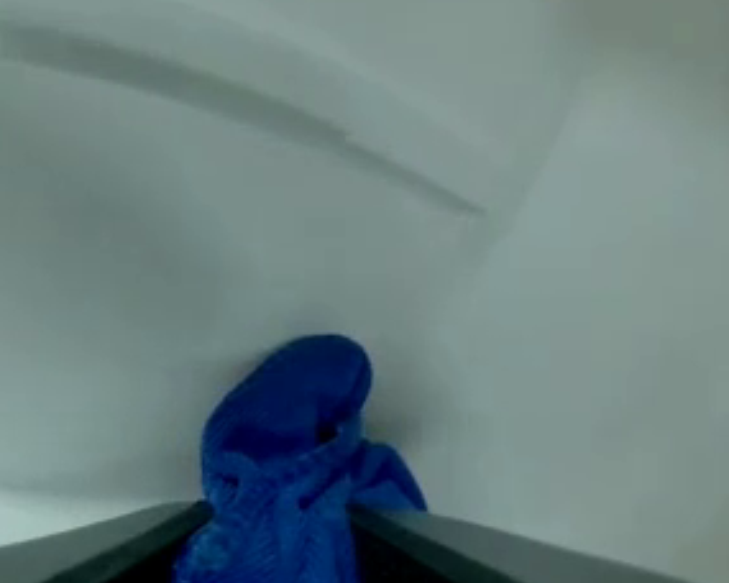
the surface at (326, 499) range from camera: 96 millimeters
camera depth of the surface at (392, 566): 77 millimeters
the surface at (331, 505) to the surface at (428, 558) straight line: 33 millimeters
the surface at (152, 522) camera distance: 74 millimeters
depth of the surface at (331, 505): 95 millimeters
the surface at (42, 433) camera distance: 87 millimeters
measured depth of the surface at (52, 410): 86 millimeters
